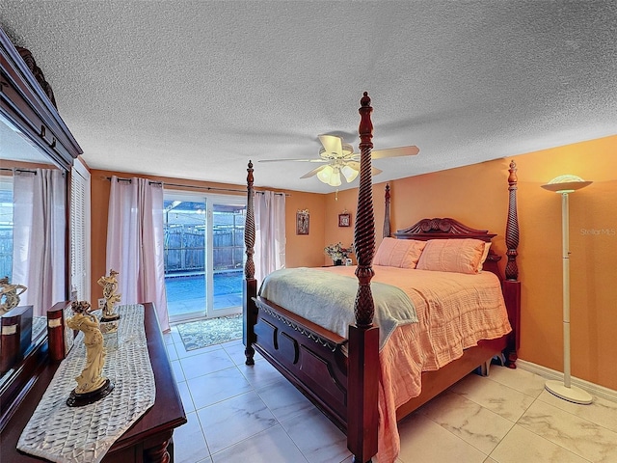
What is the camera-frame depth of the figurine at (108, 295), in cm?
152.4
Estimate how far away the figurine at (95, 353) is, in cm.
89.2
